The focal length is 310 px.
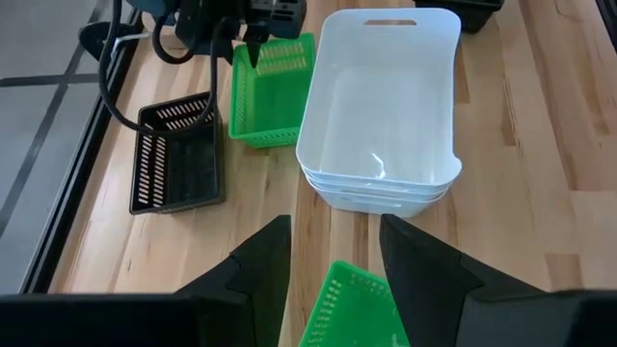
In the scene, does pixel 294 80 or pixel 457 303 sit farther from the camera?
pixel 294 80

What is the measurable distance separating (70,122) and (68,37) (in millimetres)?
705

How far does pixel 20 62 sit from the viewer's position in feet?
6.506

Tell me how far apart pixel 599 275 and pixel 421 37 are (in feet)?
0.985

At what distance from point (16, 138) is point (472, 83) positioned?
2.302 m

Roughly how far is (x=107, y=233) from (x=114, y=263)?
0.145ft

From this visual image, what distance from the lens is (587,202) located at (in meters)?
0.332

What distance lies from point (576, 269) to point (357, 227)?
222 millimetres

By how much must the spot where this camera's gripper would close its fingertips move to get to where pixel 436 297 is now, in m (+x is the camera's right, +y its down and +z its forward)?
(0.018, 0.008, -0.041)

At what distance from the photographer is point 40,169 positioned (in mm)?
1641

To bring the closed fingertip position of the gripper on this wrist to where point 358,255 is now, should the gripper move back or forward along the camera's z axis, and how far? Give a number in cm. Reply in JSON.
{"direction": "forward", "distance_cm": 24.2}

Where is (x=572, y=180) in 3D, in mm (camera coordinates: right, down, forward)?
(290, 5, 343)

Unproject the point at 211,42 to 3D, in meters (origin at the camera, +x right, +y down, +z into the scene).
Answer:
(-0.098, -0.132, 0.306)

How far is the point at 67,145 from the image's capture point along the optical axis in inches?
65.95

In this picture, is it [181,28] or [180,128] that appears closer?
[181,28]

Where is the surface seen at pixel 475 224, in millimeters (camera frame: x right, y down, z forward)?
(182, 53, 343)

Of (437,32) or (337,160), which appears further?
(337,160)

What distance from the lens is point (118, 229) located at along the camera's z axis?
0.413 m

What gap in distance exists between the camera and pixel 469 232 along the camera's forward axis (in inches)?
13.43

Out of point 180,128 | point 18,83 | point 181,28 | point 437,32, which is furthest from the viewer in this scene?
point 18,83

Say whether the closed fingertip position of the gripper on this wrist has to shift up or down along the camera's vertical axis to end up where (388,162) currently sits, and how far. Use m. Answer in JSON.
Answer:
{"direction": "up", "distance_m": 0.036}

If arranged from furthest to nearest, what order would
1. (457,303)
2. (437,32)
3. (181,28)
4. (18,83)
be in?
(18,83) → (437,32) → (181,28) → (457,303)

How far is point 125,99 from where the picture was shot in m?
0.500

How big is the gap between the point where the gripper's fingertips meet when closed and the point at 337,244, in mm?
258

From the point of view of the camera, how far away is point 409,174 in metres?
0.369

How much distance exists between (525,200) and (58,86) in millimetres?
2381

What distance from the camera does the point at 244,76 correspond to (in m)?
0.441
